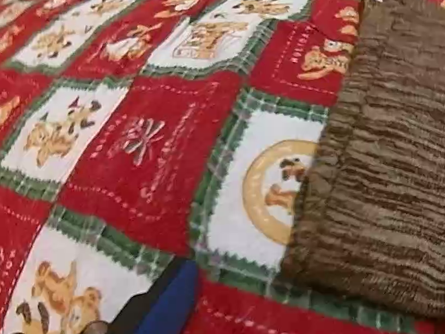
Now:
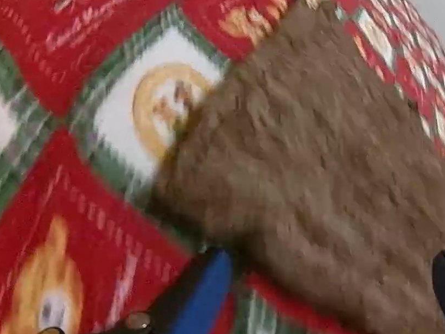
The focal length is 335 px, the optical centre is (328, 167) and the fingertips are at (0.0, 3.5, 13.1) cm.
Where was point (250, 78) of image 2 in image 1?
[345, 121]
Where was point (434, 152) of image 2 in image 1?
out of view
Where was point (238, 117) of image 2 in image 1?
[347, 170]
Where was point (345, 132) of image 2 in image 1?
out of view
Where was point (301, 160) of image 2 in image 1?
[439, 173]
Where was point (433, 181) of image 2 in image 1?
out of view
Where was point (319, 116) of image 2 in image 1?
[439, 114]
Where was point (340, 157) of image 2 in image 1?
out of view
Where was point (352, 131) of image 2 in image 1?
out of view
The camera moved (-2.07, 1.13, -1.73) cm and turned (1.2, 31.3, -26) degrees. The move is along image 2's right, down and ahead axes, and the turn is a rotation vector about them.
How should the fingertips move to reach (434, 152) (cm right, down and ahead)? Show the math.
In image 1: out of view, so can't triangulate
Depth by eye ≈ 32.9 cm
Right of the camera ≈ 10.8 cm
Down from the camera ≈ -1.5 cm
Offset = (right, down, depth) - fingertips = (10.8, -1.5, 32.9) - (0.0, 3.5, 13.1) = (10.8, -5.0, 19.8) cm
Is that point where the fingertips would close? no
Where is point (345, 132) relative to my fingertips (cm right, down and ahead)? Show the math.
In image 1: out of view, so can't triangulate
Depth by eye ≈ 19.3 cm
Right of the camera = (x - centre x) * depth / focal length = (345 - 328) * 19.3 / 335 = 1.0 cm
Down from the camera = (y - centre y) * depth / focal length = (132 - 167) * 19.3 / 335 = -2.0 cm
Offset = (right, down, depth) - fingertips = (1.0, -2.0, 19.3) - (0.0, 3.5, 13.1) = (1.0, -5.5, 6.2) cm
Is that point where the fingertips would close? no
